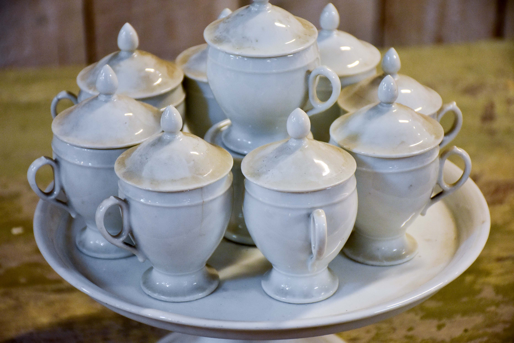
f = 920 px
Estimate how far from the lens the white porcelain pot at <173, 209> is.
About 48cm from the camera.
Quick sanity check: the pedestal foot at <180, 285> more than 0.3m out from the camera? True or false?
true
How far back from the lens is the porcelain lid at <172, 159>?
Looks like 48cm.
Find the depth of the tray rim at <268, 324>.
The tray rim at <268, 324> sits about 47cm away.
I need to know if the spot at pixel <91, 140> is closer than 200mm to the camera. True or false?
false
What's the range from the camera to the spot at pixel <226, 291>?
It's roughly 52cm from the lens.
